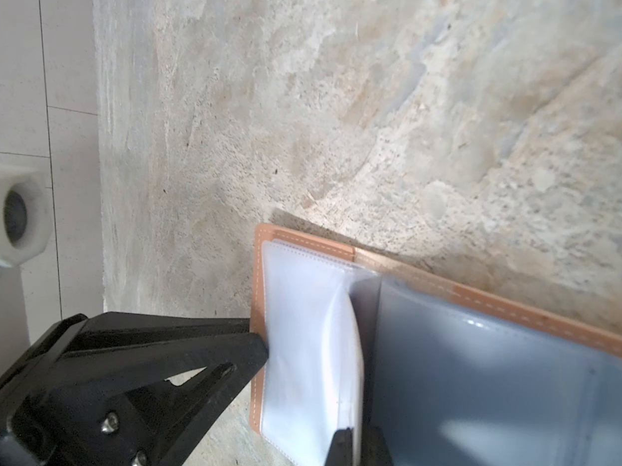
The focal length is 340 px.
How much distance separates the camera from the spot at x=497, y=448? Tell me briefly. Estimated at 8.0 cm.
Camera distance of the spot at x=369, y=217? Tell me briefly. It's about 12.1 cm away.
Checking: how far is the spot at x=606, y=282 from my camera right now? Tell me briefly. 6.5 cm, roughly.
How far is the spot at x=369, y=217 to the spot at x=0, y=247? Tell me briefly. My estimate is 12.4 cm.
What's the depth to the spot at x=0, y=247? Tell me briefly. 12.9 cm or so.
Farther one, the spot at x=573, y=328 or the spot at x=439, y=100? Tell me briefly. The spot at x=439, y=100 lies farther out.
